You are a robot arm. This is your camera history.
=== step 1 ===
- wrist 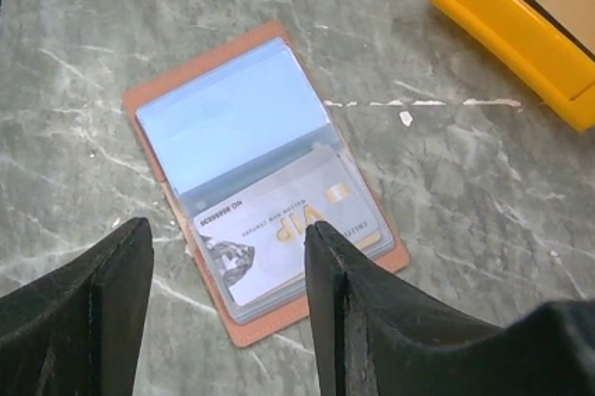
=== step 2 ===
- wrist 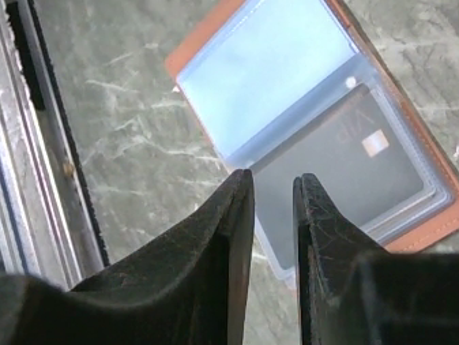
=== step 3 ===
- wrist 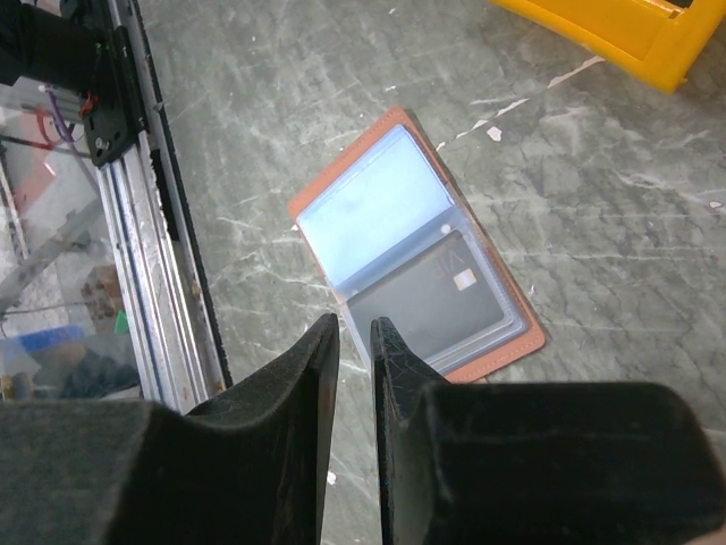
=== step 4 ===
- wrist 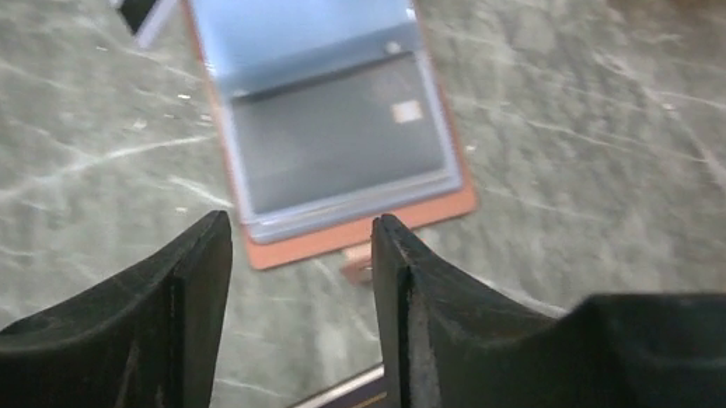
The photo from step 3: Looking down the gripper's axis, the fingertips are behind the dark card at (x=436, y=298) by 6 centimetres.
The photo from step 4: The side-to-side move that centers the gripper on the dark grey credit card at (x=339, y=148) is 1 centimetre right.
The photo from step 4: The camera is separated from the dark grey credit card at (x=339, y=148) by 24 centimetres.
